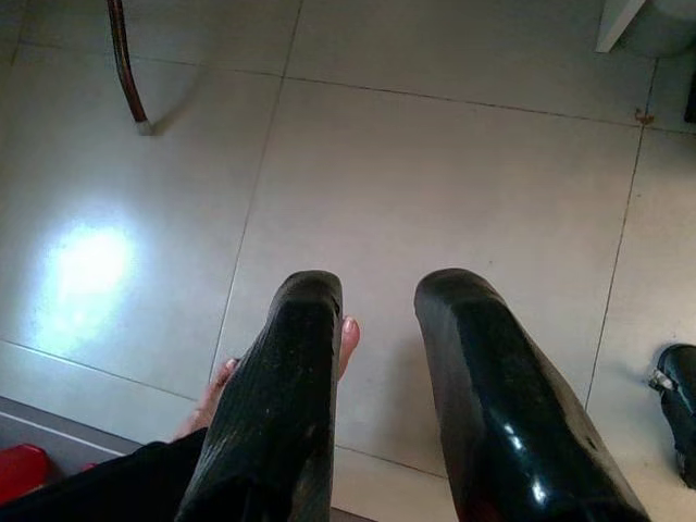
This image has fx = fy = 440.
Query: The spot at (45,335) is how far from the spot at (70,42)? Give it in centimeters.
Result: 57.1 centimeters.
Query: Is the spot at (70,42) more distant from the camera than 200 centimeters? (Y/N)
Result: N.
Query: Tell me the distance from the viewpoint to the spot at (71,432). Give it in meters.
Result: 0.758 meters.
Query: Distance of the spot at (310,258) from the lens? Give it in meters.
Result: 0.705 meters.
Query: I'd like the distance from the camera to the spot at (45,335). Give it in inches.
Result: 31.0 inches.
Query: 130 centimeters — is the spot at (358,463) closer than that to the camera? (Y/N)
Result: Y.
